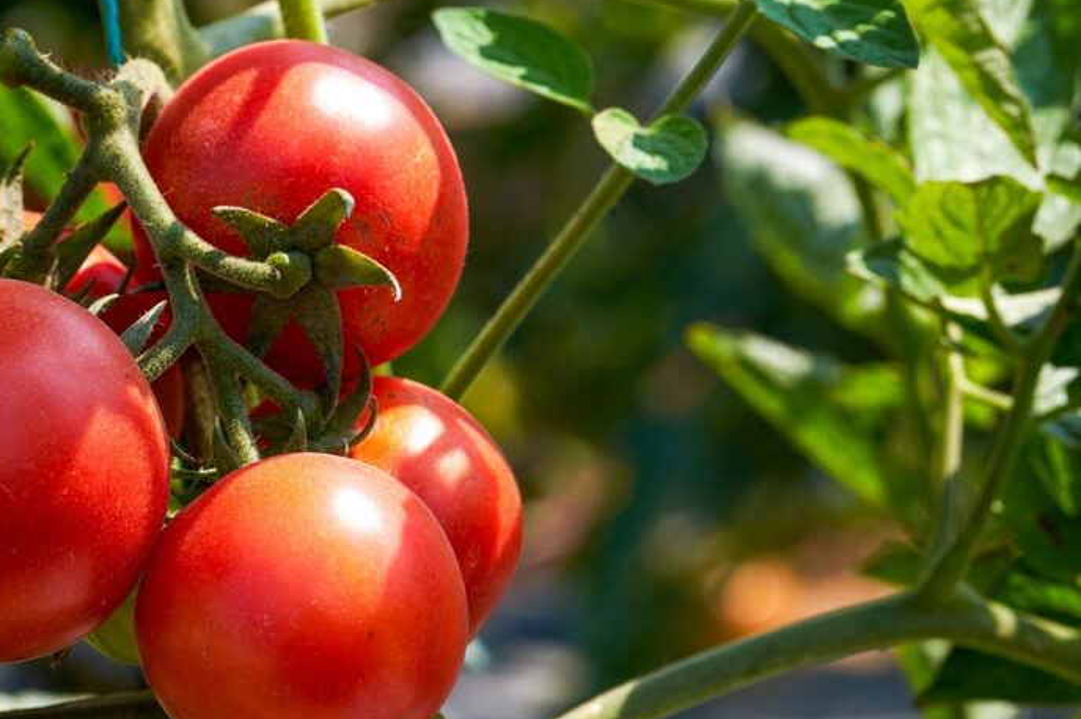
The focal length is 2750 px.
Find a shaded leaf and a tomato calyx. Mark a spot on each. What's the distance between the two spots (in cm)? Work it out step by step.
Shaded leaf: at (831, 8), depth ≈ 54.5 cm
Tomato calyx: at (307, 275), depth ≈ 49.8 cm
Gap across the image ≈ 11.8 cm
Depth gap = 54.5 − 49.8 = 4.7 cm
Distance = √(gap across the image² + depth gap²) = √(11.8² + 4.7²) = 12.7 cm
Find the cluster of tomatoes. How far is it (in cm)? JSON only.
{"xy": [84, 437], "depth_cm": 47.1}
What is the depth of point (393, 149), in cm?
52.0
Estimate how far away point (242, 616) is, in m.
0.479
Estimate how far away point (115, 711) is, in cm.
54.0
